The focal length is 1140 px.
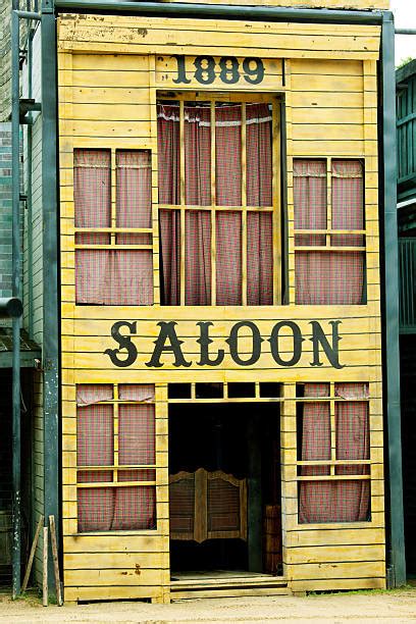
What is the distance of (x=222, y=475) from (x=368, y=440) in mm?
2613

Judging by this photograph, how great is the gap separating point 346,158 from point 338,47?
1587mm

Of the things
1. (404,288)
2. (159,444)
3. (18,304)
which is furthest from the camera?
(404,288)

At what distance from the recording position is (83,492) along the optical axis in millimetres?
15570

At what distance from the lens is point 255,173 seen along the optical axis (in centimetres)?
1648

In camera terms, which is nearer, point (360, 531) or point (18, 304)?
point (18, 304)

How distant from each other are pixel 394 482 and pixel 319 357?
212cm

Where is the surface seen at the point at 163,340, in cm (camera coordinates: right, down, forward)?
(-62, 39, 1588)

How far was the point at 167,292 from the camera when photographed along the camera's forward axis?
16.3 metres

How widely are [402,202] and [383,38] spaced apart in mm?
4502

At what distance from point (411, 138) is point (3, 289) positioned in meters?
7.82

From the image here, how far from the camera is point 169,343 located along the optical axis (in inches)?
626

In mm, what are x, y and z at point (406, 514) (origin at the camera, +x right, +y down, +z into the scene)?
(3530, 3603, 20266)

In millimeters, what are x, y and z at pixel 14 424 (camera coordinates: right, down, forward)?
(-2674, 1560, 15758)

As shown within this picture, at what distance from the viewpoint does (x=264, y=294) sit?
1655cm

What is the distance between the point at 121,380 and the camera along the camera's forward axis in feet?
51.5

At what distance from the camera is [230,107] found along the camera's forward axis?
16469 millimetres

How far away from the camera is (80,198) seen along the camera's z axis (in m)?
15.9

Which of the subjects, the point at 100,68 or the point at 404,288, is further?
the point at 404,288

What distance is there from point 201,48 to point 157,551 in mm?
6995

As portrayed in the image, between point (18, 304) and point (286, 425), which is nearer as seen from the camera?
point (18, 304)

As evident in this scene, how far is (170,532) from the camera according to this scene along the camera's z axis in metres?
17.5

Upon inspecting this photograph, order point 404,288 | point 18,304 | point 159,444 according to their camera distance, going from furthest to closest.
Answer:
point 404,288, point 159,444, point 18,304
